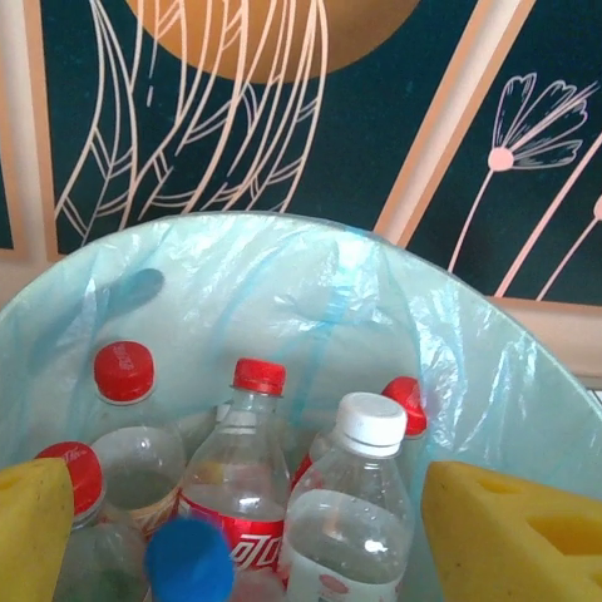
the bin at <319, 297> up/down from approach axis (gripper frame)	down 5 cm
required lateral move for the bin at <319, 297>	right
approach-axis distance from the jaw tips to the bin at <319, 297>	19 cm
